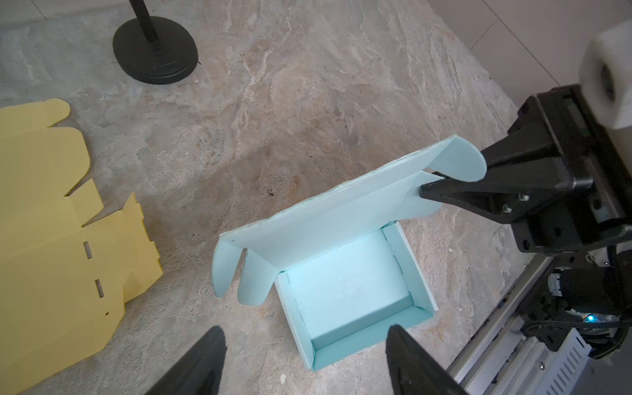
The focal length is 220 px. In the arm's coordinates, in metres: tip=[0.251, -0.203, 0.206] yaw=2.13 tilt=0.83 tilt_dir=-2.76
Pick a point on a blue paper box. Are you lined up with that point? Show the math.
Blue paper box: pixel (356, 302)
Going straight down, the gripper lands at: (273, 310)
Offset right in the picture ~ 0.109 m
Offset up in the picture ~ 0.006 m
Picture right, in the arm's axes = (cos(yaw), sin(yaw)) = (cos(2.13), sin(2.13)) = (-0.531, 0.848)
Picture up, in the arm's axes = (-sin(yaw), cos(yaw)) = (-0.848, -0.531)
Move = offset right * picture right + offset up * picture up = 0.109 * (-0.531, 0.848) + 0.006 * (-0.848, -0.531) = (-0.063, 0.089) m
Target = tip + move = (0.251, -0.203) + (-0.063, 0.089) = (0.188, -0.114) m
Distance to move = sqrt((-0.063)**2 + 0.089**2) = 0.109 m
Lined up (within 0.02 m)? 0.109 >= 0.02, so no
